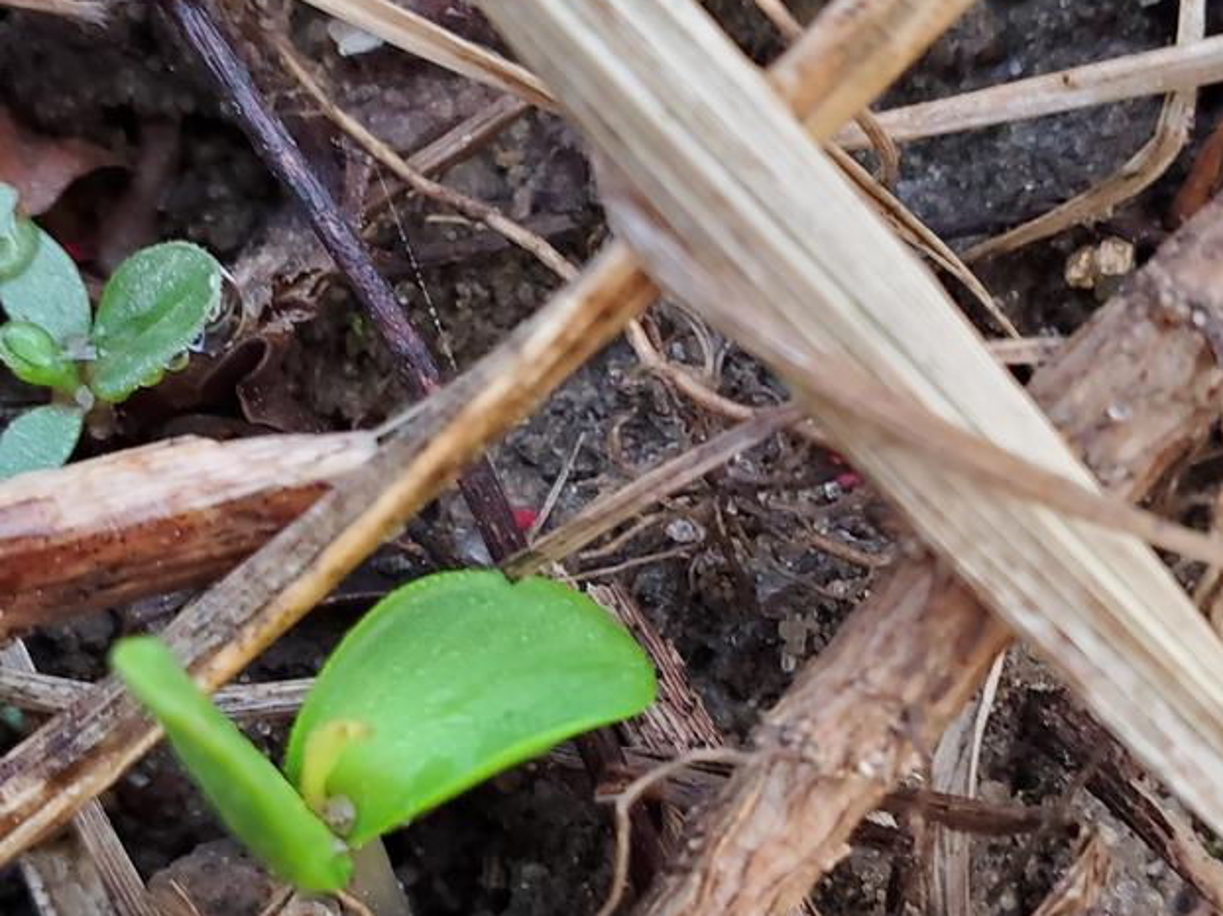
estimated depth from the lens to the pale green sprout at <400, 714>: 12.0 centimetres
